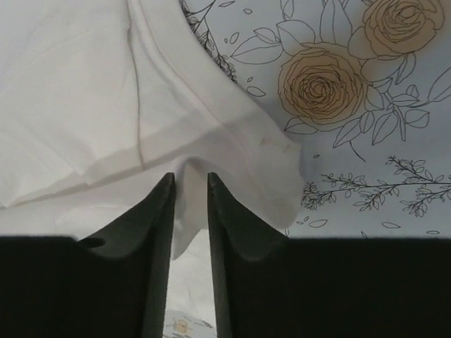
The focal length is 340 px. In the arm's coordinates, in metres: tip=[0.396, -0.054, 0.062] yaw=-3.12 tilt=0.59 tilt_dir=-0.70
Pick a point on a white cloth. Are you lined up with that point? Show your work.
White cloth: at (68, 79)
Spot straight below the gripper: (228, 135)
Offset right in the image ~ -0.116 m
Offset up in the image ~ 0.015 m
Image right, in the arm's axes = (cos(yaw), sin(yaw)) = (cos(-3.12), sin(-3.12)) = (-1.000, -0.022)
Image up, in the arm's axes = (-sin(yaw), cos(yaw)) = (0.022, -1.000)
Move = offset right * image right + offset up * image up = -0.116 * (-1.000, -0.022) + 0.015 * (0.022, -1.000) = (0.116, -0.012) m
New position = tip + move = (0.396, -0.054) + (0.116, -0.012) = (0.512, -0.066) m
Length of the move = sqrt(0.116**2 + (-0.012)**2) = 0.117 m
Lined up (within 0.02 m)? 0.117 >= 0.02, so no
